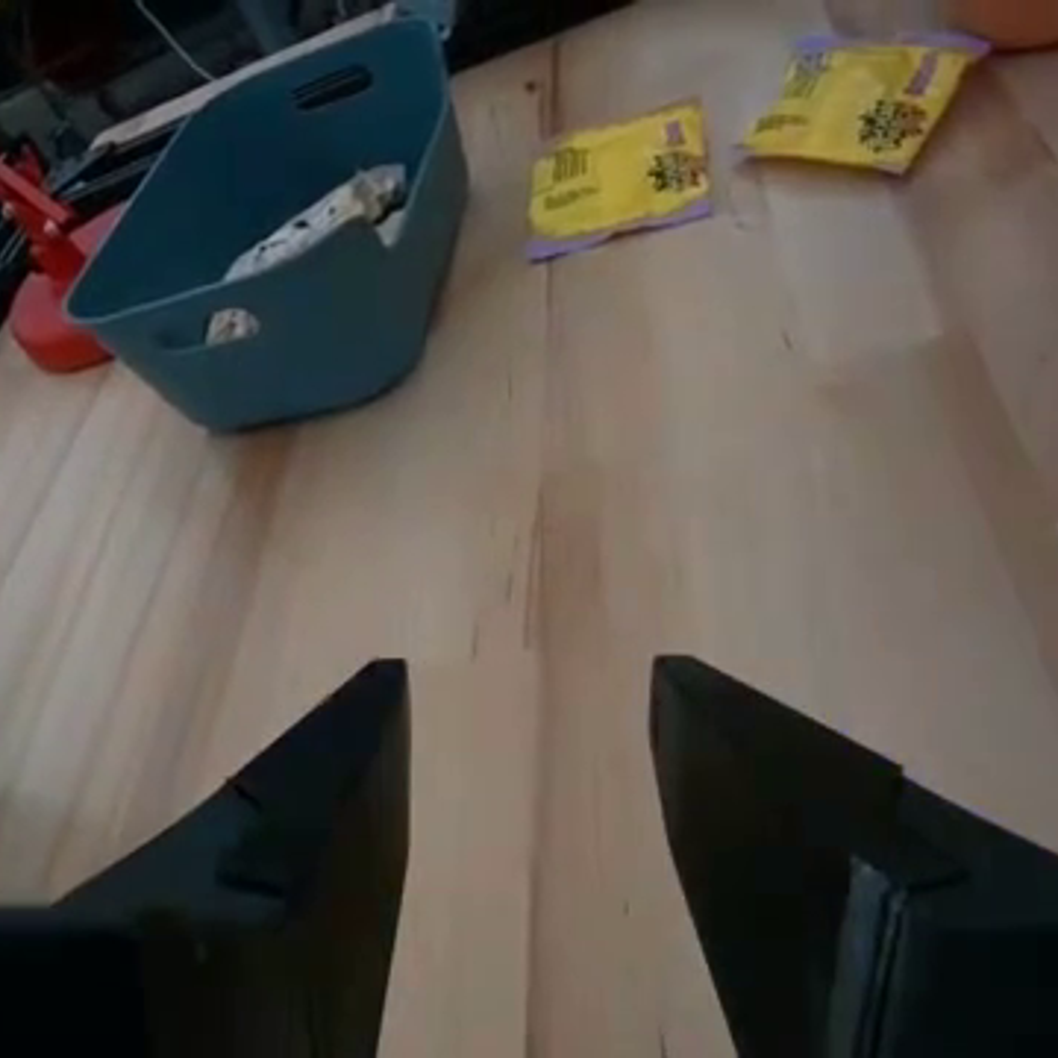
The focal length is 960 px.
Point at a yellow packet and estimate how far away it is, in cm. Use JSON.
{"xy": [618, 177], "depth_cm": 41.5}
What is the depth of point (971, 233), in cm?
32.0
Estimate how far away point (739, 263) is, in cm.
36.0
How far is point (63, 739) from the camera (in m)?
0.34
